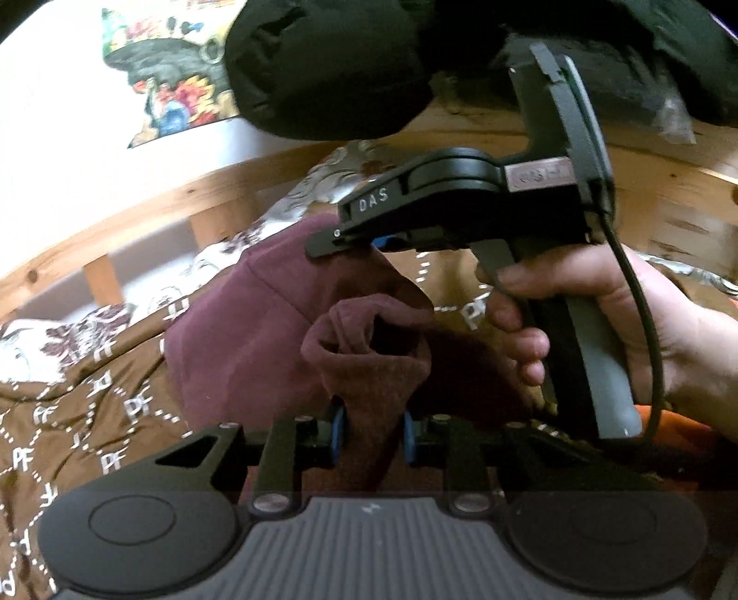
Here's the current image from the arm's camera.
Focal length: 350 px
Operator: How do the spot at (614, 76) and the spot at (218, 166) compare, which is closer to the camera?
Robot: spot at (614, 76)
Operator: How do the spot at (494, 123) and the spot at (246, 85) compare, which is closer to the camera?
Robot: spot at (246, 85)
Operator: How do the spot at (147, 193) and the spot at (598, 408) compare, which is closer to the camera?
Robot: spot at (598, 408)
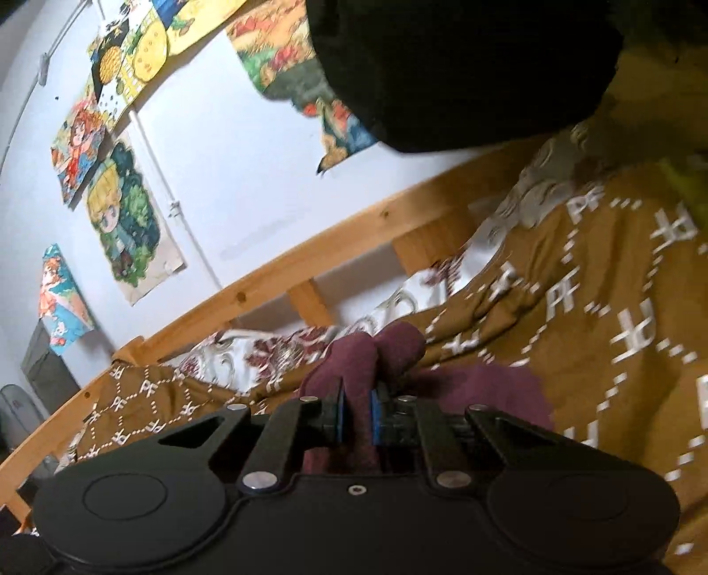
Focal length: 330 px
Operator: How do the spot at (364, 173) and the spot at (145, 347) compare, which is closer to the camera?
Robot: spot at (364, 173)
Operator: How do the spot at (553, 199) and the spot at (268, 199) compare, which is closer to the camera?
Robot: spot at (553, 199)
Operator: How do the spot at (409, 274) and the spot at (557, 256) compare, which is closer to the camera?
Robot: spot at (557, 256)
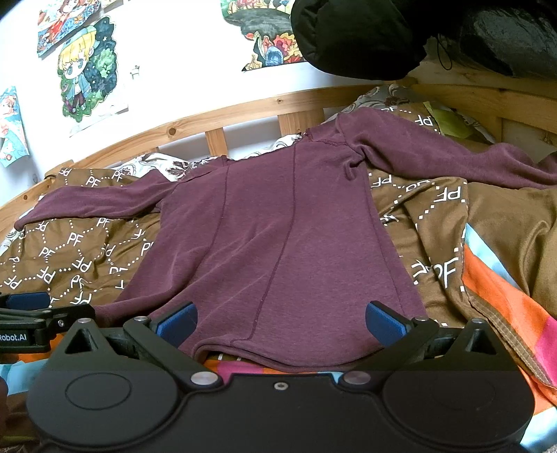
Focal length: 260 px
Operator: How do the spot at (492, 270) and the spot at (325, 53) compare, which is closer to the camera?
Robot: spot at (492, 270)
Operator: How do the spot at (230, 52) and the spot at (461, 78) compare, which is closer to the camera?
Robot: spot at (461, 78)
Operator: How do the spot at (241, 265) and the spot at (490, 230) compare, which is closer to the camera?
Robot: spot at (490, 230)
